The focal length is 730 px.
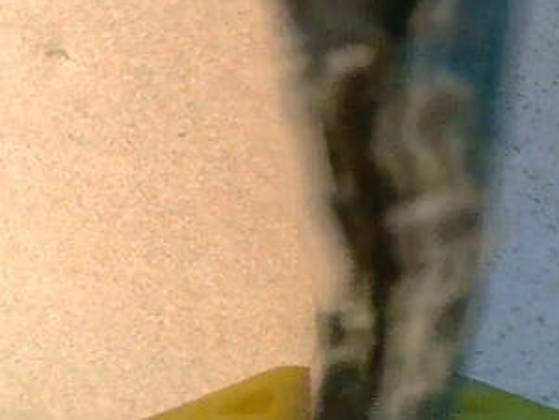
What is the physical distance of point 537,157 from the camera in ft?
1.204

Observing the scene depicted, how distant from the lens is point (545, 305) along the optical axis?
33.7cm

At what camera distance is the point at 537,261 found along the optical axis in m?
0.345

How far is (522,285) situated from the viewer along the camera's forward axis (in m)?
0.340
